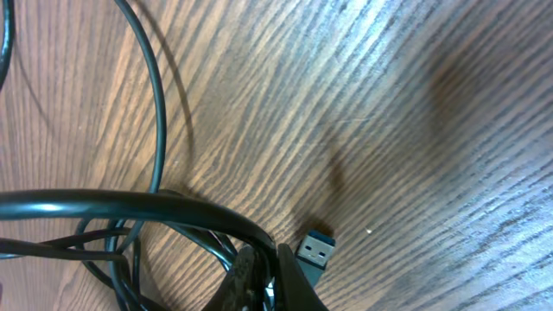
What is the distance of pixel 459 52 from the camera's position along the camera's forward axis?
0.256 feet

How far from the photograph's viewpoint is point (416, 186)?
95 mm

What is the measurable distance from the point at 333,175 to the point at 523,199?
0.187 feet

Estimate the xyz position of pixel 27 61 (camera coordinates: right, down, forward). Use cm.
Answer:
(-16.1, -6.0, 18.1)

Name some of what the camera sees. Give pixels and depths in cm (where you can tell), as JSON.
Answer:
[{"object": "cable strands", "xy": [130, 206]}, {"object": "silvery USB plug", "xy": [315, 250], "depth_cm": 11.7}]

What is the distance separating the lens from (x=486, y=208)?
87mm

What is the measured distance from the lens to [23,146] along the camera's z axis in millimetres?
223

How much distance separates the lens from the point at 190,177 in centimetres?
14.4

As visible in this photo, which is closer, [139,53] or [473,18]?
[473,18]

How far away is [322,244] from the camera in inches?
4.54

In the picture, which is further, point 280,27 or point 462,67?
point 280,27

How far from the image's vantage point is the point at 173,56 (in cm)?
12.5

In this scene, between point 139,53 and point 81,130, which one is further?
point 81,130

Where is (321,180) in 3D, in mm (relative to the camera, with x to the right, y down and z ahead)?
(19, 11, 111)

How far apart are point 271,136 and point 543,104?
8.3 cm

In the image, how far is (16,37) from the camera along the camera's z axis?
17.8 centimetres

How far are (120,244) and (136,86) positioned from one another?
110mm

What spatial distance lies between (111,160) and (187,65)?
9.1 cm
